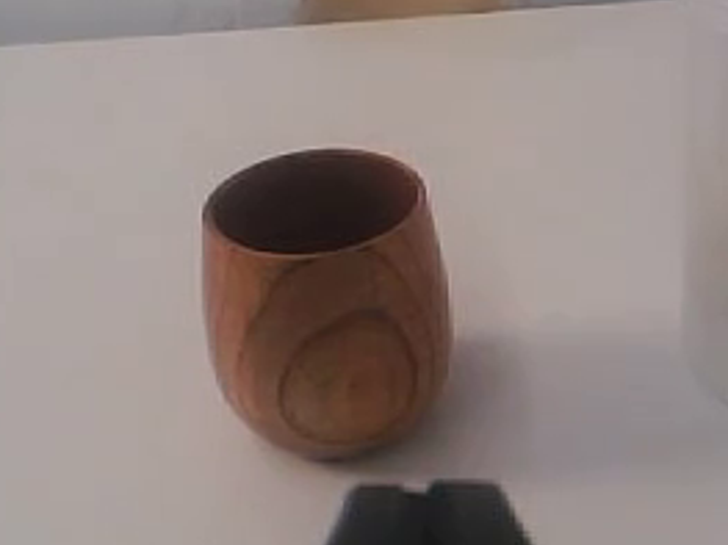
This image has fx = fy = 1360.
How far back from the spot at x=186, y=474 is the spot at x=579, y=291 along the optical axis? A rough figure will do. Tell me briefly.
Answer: That's about 3 inches.
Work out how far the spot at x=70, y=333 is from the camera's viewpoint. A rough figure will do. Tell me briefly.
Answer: 19 inches, roughly.
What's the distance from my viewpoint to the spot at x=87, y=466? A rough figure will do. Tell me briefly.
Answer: Depth: 17 inches.
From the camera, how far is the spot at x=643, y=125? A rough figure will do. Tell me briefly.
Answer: About 23 inches.
